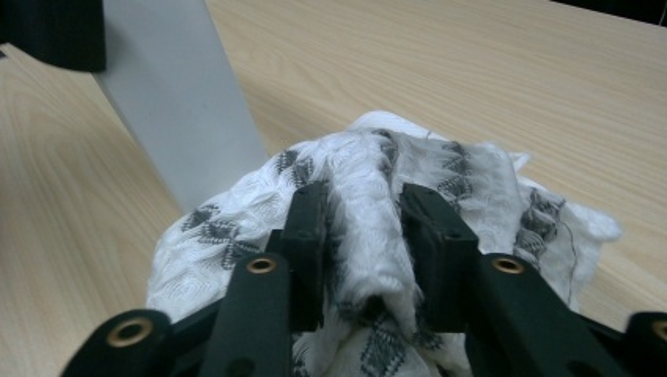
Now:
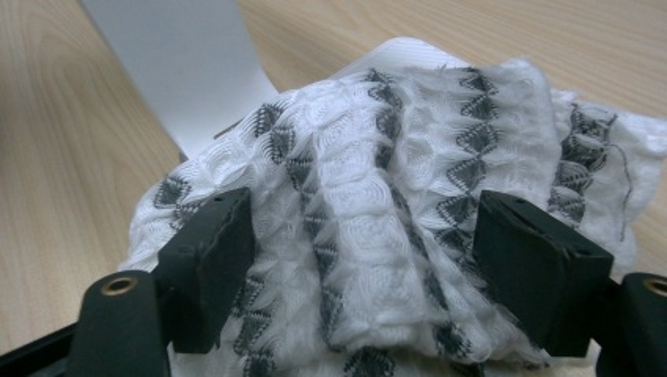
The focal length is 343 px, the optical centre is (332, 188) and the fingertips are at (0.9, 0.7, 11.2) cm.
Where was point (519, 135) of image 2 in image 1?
[489, 191]
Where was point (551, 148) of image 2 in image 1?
[515, 204]
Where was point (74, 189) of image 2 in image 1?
[79, 269]
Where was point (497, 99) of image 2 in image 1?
[472, 162]
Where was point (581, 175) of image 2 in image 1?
[537, 243]
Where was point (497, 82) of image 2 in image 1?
[472, 152]
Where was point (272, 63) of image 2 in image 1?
[260, 135]
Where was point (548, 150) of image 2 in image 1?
[512, 205]
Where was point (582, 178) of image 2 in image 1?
[538, 245]
